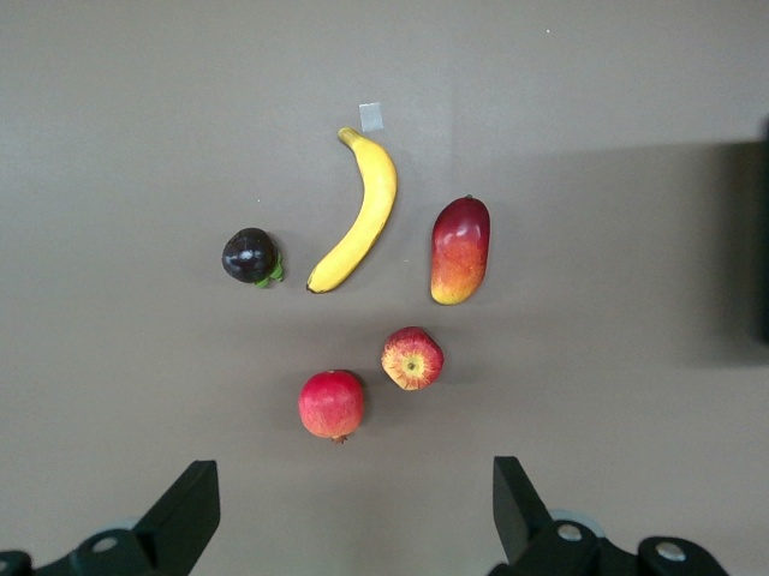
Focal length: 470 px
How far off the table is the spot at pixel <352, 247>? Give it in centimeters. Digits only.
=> 3.6
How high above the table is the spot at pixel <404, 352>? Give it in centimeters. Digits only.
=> 5.7
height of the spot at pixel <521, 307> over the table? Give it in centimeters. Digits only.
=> 0.0
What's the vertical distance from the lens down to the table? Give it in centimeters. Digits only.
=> 55.1
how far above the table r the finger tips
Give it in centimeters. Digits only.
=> 40.1
